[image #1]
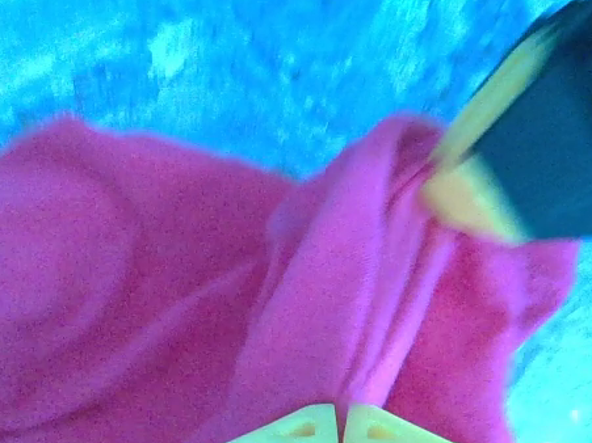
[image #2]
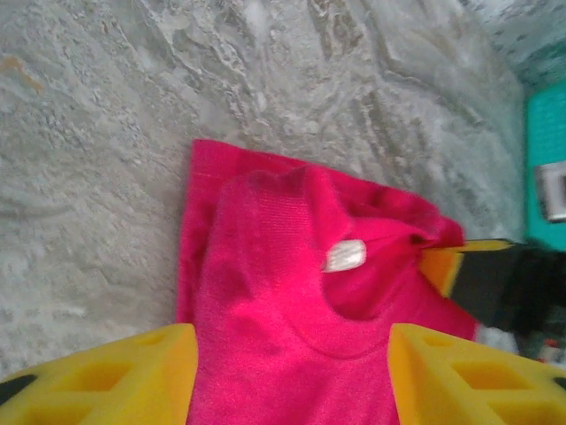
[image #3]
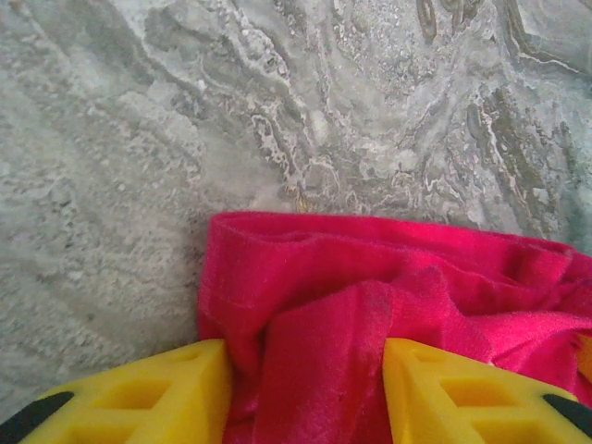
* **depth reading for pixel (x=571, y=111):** 21 cm.
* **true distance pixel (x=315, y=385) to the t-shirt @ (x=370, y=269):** 4 cm.
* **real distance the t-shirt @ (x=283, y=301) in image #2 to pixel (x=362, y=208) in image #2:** 10 cm.
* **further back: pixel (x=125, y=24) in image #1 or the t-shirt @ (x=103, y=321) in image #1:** Pixel (x=125, y=24) in image #1.
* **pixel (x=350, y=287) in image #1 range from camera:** 14 cm.
